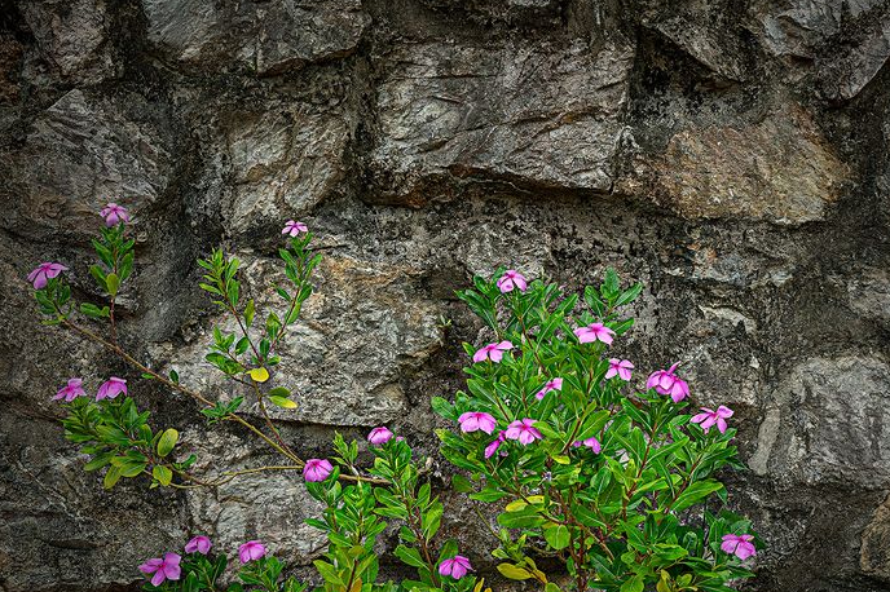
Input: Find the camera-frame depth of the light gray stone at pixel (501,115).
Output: I'd say 1.38 m.
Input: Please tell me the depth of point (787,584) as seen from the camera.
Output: Looks like 1.37 m.
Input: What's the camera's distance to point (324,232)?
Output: The camera is 1.38 m from point (324,232).
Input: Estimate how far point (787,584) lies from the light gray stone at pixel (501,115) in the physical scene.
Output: Roughly 0.55 m in a straight line.
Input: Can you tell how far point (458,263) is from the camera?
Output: Roughly 1.39 m.
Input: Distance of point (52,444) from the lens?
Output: Roughly 1.36 m from the viewpoint.
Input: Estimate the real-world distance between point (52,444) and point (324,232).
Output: Approximately 0.34 m.
